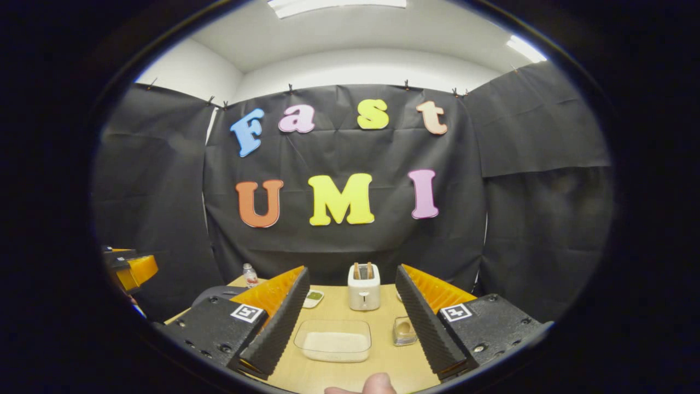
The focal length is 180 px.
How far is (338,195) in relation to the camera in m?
0.976

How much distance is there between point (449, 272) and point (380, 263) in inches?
19.14

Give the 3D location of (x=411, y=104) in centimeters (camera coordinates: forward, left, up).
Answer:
(101.3, -42.5, 77.4)

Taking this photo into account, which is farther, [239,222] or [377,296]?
[239,222]

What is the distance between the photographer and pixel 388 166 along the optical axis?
98.7cm

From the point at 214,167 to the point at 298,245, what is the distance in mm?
737

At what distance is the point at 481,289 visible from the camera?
2.622 feet

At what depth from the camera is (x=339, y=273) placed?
0.927 m

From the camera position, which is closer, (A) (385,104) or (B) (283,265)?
(B) (283,265)

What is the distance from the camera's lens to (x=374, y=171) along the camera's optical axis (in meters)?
0.991

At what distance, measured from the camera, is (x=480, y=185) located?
3.030 feet

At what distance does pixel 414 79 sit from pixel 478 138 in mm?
754

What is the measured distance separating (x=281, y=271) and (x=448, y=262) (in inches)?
40.29

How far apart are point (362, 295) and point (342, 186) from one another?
64.8 centimetres

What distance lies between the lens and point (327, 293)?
74.9 cm

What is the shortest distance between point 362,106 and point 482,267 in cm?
146.8

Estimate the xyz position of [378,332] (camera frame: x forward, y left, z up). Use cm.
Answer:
(44.0, -9.3, -51.7)

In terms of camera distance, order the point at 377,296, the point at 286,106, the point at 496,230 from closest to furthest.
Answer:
the point at 377,296
the point at 496,230
the point at 286,106

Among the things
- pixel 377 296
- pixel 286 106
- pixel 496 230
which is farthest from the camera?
pixel 286 106

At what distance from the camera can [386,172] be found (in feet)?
3.234

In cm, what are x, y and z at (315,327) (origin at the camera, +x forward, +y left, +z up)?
(47.5, 13.0, -52.6)

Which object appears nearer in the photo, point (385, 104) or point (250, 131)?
point (250, 131)

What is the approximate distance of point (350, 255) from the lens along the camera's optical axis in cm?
93.5
